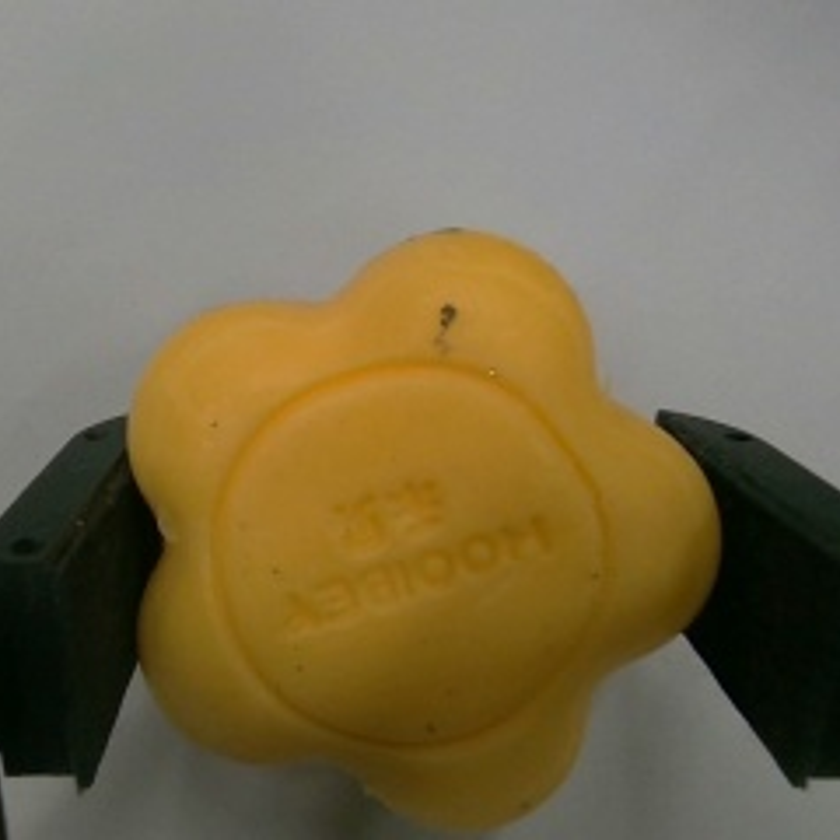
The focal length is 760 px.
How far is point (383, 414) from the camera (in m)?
0.066
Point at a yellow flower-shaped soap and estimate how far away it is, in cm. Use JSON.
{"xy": [435, 519], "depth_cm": 6.7}
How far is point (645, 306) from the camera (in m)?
0.132
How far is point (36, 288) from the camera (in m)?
0.132
